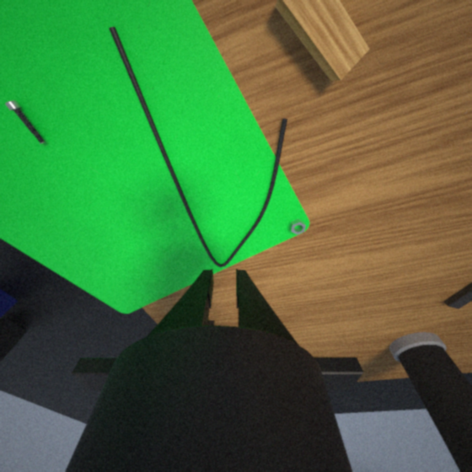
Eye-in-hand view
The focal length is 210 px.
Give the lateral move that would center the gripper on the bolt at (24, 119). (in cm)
left: 19 centimetres
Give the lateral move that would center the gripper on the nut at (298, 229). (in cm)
right: 9 centimetres
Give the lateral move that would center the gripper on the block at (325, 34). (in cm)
right: 7 centimetres
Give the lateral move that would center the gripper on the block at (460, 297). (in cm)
right: 35 centimetres
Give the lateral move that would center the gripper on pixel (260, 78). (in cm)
right: 3 centimetres
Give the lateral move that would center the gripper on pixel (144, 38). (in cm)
left: 7 centimetres
